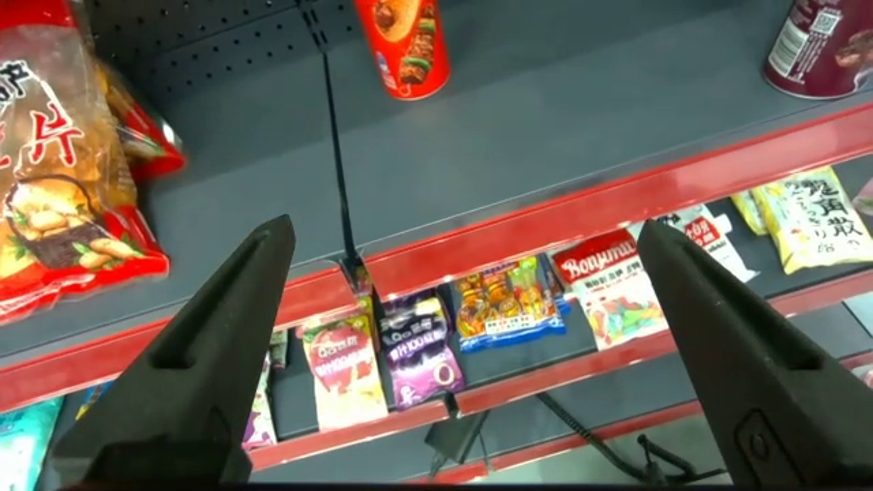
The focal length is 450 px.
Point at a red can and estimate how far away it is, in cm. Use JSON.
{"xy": [403, 49], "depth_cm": 37.1}
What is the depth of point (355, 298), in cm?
33.7
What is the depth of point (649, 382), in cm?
98.7
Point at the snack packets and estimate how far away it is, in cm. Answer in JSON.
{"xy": [512, 300], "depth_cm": 68.8}
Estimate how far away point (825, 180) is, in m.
0.701
